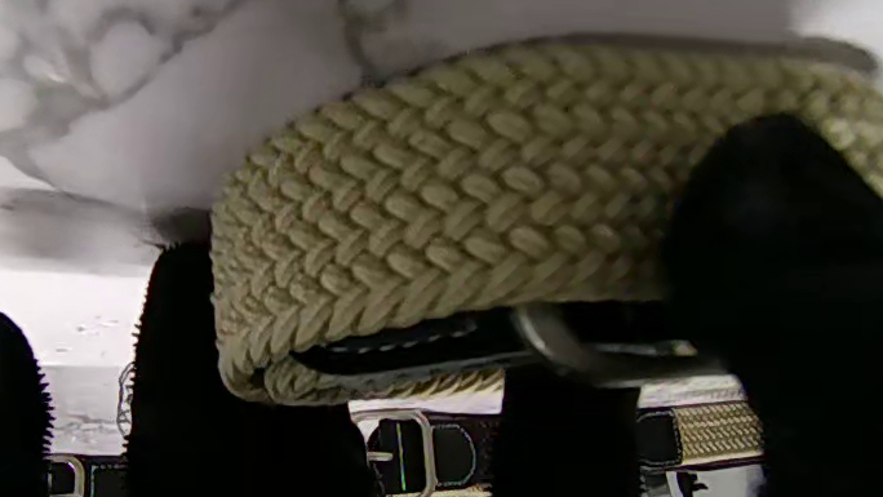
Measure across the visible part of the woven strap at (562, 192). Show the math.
Physical size ≈ 9.6 cm
Edges: (215, 310), (876, 86)
Size in the image = sqrt((876 - 215)^2 + (310 - 86)^2) = 698 px
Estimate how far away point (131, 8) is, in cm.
7.6
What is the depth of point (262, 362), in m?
0.093
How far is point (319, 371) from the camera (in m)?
0.095
